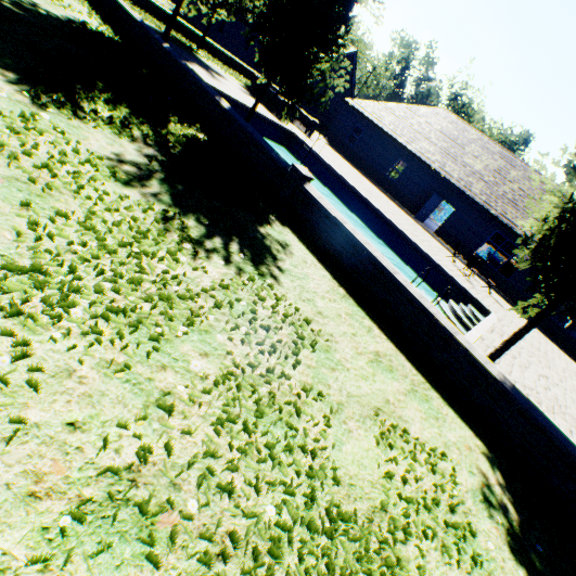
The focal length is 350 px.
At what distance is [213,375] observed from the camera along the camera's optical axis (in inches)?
129

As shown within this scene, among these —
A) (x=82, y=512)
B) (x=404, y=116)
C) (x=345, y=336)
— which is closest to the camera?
(x=82, y=512)

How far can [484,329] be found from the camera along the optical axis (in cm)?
1108

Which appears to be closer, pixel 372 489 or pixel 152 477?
pixel 152 477

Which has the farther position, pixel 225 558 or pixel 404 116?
pixel 404 116

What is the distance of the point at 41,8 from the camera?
8894mm

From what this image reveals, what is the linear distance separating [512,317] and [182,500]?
1918 centimetres

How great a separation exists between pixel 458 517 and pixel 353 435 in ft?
4.80

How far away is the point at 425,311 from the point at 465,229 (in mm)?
20599

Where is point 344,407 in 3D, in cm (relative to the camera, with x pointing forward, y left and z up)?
(402, -66, -138)

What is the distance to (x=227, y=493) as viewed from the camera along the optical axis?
100 inches

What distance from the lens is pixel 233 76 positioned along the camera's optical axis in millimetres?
23217

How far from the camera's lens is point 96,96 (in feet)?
21.5

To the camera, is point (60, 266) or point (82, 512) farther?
point (60, 266)

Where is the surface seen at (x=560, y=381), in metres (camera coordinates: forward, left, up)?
(12.25, -10.03, -3.43)

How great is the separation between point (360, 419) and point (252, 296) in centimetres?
202

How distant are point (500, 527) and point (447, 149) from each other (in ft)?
90.1

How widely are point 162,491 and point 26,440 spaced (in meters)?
0.85

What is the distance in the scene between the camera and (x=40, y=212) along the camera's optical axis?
359cm

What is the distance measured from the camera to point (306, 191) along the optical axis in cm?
770

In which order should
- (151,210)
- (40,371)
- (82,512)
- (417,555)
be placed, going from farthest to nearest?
(151,210) > (417,555) > (40,371) > (82,512)

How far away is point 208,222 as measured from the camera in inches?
216

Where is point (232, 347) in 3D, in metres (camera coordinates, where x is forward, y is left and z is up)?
(3.70, 0.57, -0.62)
